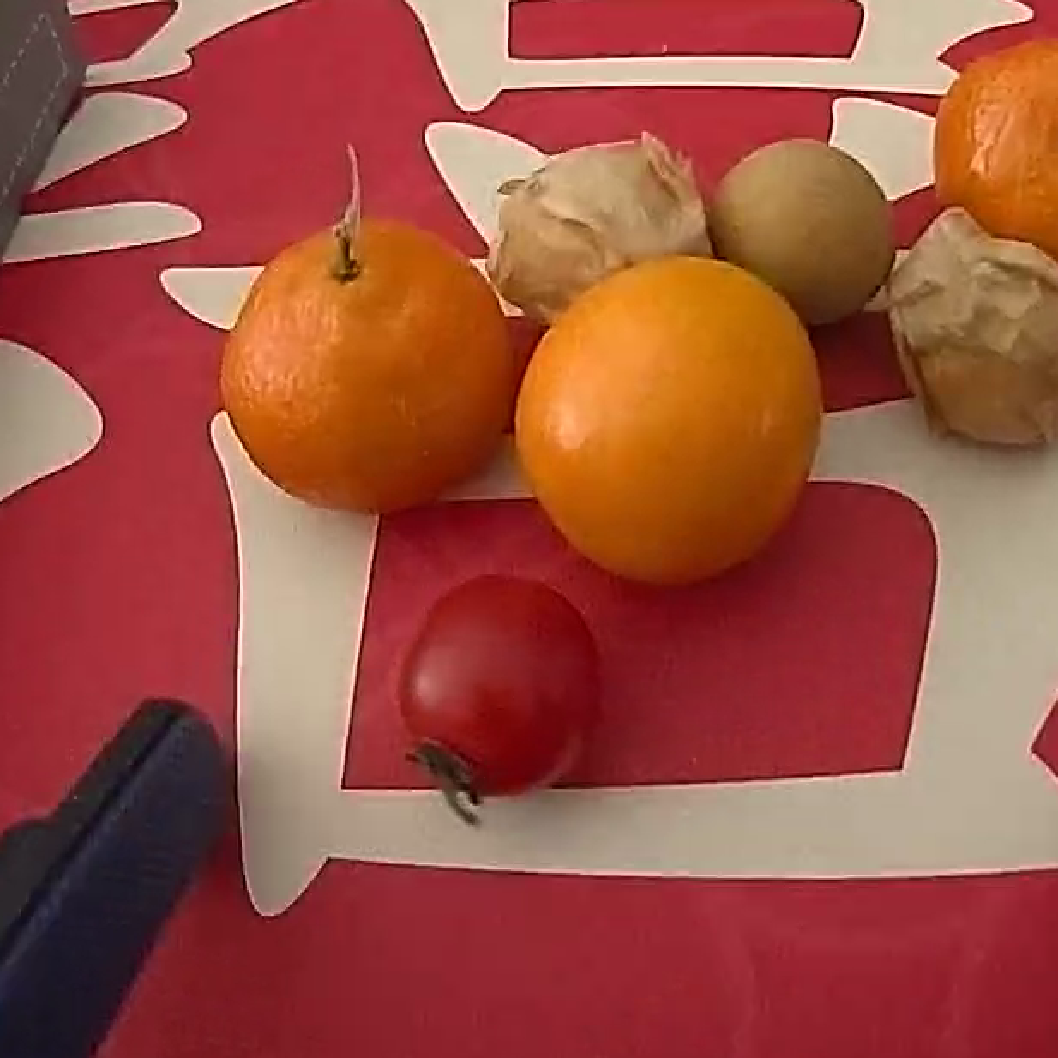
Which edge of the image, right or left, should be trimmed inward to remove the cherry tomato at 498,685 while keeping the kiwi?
Left
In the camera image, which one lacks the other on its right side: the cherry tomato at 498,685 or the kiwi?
The kiwi
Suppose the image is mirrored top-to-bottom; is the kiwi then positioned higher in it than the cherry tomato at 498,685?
No
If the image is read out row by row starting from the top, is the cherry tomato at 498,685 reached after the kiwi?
Yes
